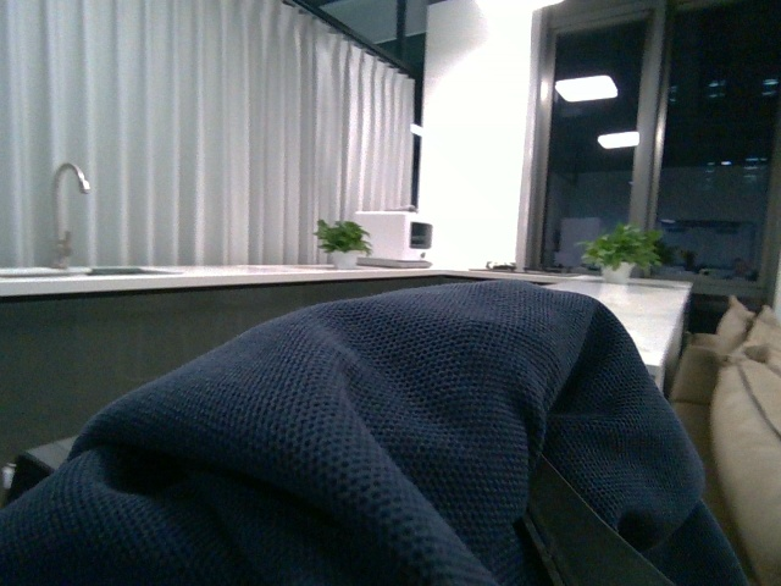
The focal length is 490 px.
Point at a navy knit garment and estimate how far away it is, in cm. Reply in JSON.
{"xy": [367, 416], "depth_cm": 6.8}
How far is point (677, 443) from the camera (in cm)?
9.9
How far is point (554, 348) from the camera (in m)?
0.089
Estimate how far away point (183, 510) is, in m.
0.065
